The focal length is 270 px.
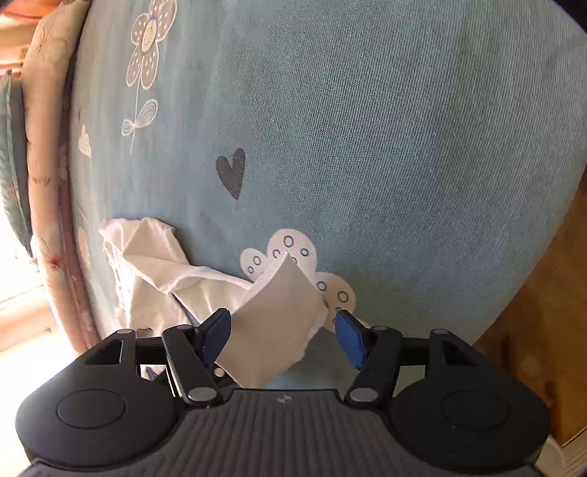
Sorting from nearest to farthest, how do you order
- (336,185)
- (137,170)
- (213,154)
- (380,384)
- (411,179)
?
1. (380,384)
2. (411,179)
3. (336,185)
4. (213,154)
5. (137,170)

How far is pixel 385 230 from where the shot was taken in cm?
14.6

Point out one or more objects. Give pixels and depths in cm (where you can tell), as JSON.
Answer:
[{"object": "teal woven bedspread", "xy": [367, 128], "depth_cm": 13.2}, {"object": "white cotton garment", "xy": [154, 272]}]

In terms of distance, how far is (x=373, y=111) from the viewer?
0.13 metres

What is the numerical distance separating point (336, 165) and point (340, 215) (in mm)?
30

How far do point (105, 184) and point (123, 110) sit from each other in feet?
0.53

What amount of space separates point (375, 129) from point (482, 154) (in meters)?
0.06

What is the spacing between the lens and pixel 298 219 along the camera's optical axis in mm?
179

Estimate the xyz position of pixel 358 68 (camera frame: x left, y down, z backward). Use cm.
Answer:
(-3.9, -10.0, -12.0)

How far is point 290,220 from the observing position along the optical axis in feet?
0.60

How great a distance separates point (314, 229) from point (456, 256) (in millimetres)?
89

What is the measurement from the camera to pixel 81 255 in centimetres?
78.0

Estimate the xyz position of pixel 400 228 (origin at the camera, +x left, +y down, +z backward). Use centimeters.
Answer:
(-6.2, -1.3, -14.0)

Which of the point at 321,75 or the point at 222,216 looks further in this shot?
the point at 222,216

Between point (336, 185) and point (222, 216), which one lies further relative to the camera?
point (222, 216)

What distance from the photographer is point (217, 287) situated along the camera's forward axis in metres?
0.23

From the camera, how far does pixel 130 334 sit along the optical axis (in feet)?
0.28

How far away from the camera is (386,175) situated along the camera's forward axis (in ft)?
0.44
